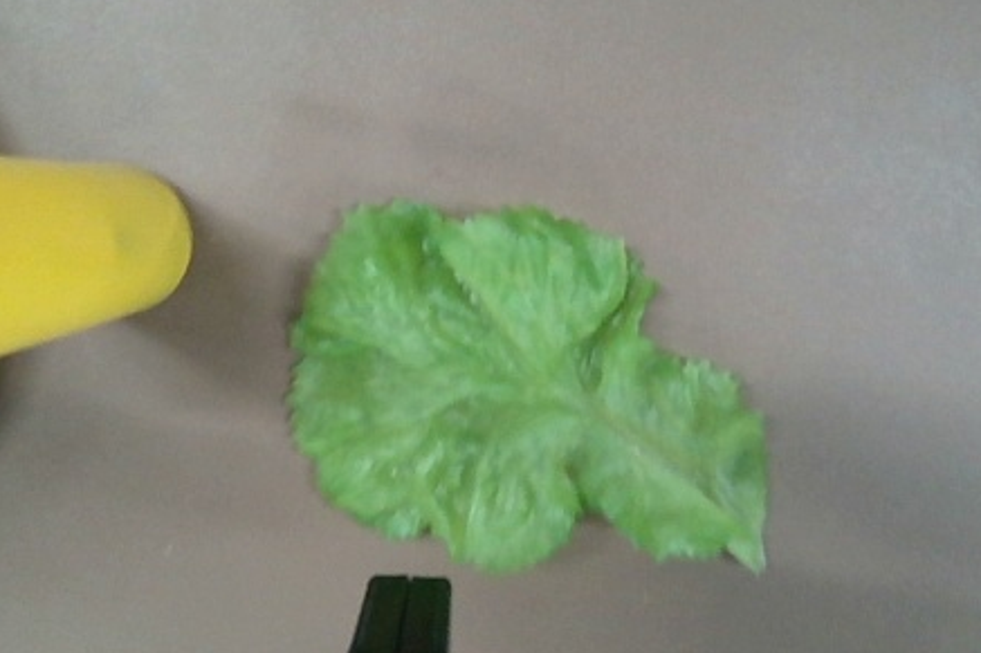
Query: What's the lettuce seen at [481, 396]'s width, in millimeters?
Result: approx. 138 millimeters
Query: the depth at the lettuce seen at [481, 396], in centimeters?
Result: approx. 26.1 centimeters
